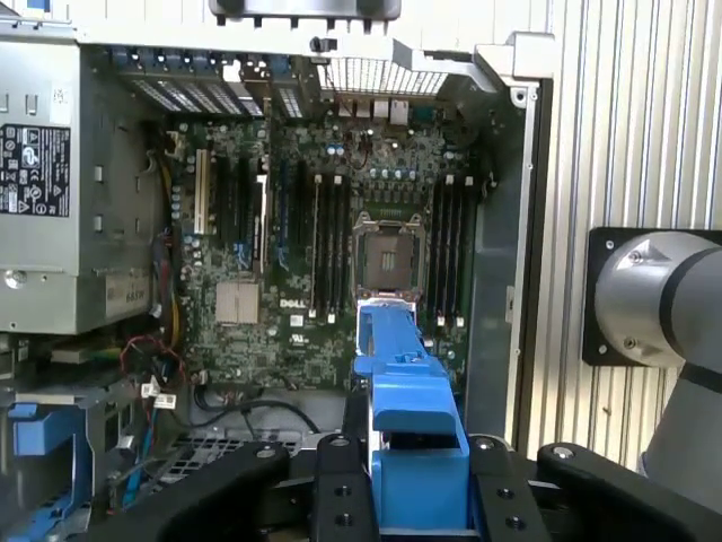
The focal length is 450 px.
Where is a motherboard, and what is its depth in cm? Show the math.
Pixel: (307, 220)
Edges: (179, 255), (472, 247)
Apparent size = sqrt((472 - 179)^2 + (255 - 247)^2) = 293 px
Actual size: about 31.6 cm
Distance = focal length * actual size / apparent size = 450 * 31.6 / 293 = 48.5 cm
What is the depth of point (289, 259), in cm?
48.3
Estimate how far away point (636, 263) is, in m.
0.480
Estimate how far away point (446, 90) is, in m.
0.416
